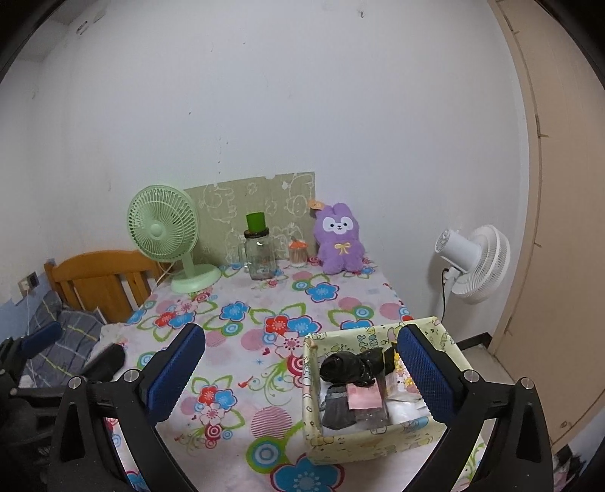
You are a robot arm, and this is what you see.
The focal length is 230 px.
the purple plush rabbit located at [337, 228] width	5 inches
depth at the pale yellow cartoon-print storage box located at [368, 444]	6 inches
